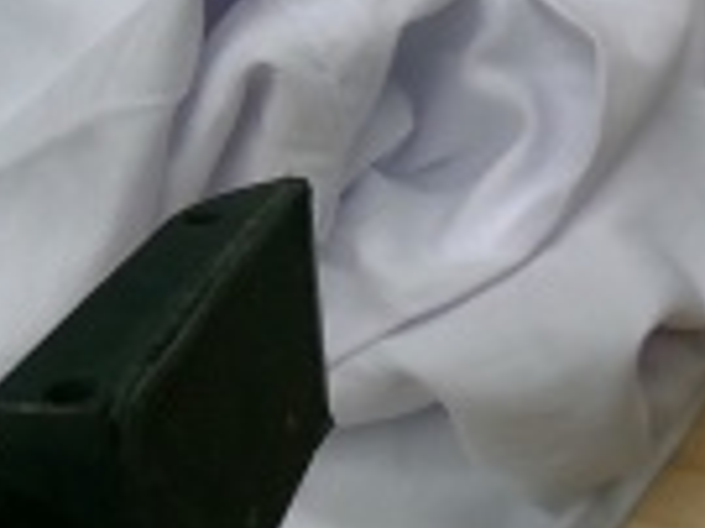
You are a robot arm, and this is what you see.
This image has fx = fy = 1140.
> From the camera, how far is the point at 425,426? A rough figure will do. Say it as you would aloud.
Twenty-two centimetres.
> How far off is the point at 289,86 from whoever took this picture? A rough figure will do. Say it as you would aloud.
Nineteen centimetres.
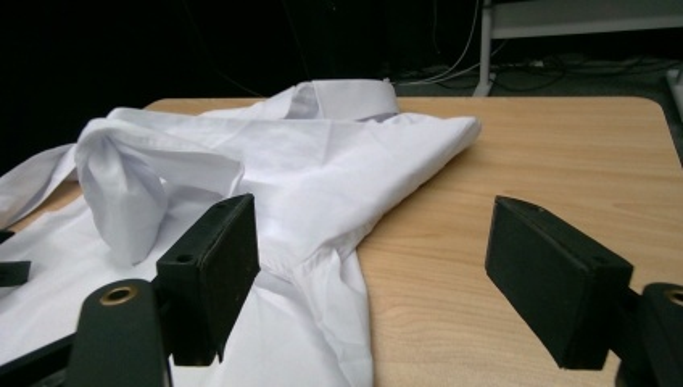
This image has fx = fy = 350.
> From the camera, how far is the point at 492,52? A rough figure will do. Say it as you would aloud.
One hundred eighty-one centimetres.
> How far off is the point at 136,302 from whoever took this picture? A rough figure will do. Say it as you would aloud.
Six centimetres.
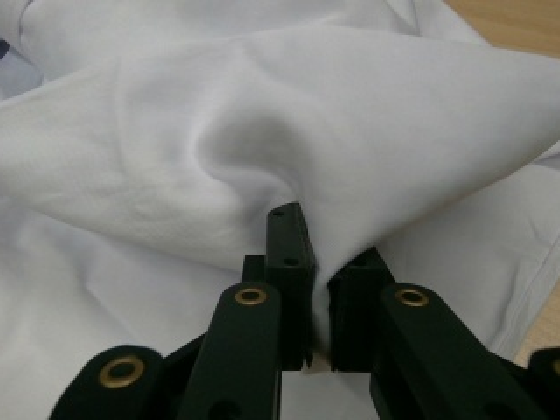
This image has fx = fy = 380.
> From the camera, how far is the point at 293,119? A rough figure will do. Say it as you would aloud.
Eleven centimetres.
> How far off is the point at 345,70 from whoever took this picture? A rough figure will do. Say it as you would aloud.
Twelve centimetres.
